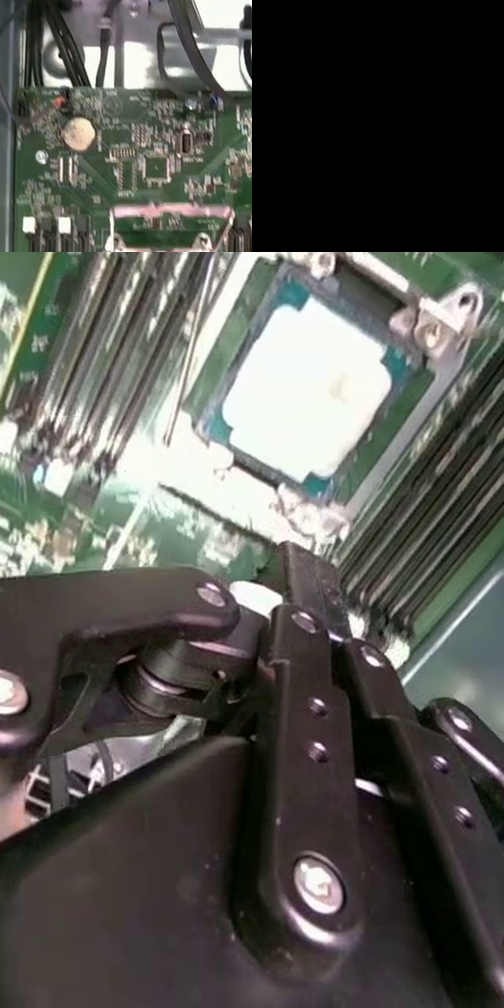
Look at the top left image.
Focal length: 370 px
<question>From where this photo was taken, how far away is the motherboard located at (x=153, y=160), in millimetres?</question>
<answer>Roughly 234 millimetres from the viewpoint.</answer>
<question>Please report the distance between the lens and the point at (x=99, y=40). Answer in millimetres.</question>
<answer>259 millimetres or so.</answer>
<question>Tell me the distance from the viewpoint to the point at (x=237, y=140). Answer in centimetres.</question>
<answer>About 23.7 centimetres.</answer>
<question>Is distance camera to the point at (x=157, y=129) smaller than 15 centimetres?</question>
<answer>No</answer>
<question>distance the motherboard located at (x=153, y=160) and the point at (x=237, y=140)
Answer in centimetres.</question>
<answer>Roughly 5.7 centimetres.</answer>
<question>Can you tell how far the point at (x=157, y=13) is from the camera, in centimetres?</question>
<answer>Its depth is about 25.9 centimetres.</answer>
